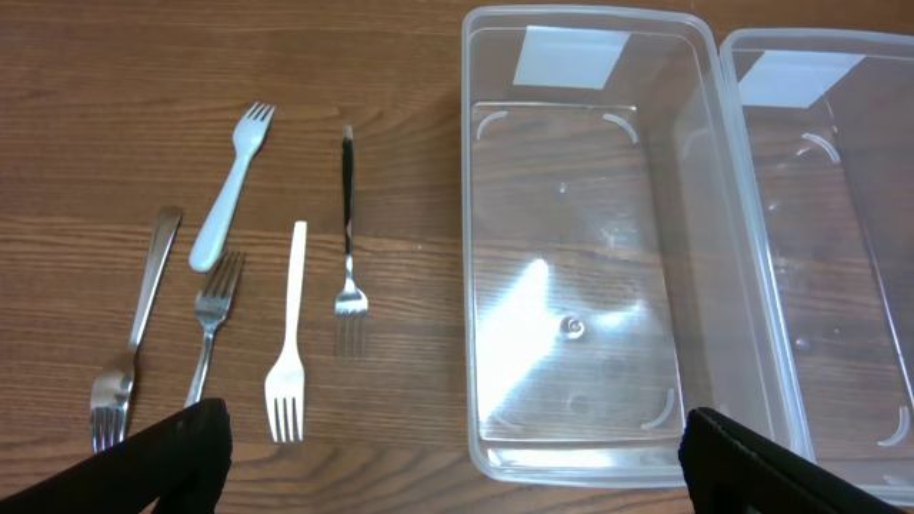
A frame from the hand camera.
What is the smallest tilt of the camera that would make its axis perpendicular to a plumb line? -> 72 deg.
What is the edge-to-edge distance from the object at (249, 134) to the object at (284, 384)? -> 5.0 cm.
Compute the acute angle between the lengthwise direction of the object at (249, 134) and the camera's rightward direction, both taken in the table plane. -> 79 deg.
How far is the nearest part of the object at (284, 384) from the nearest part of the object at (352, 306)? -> 2.3 cm.
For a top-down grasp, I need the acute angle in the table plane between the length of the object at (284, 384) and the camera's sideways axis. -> 86 deg.
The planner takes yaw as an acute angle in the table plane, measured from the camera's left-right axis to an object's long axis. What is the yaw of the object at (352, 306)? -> 88 deg.
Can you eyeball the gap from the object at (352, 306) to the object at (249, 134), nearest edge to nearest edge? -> 7.9 cm.
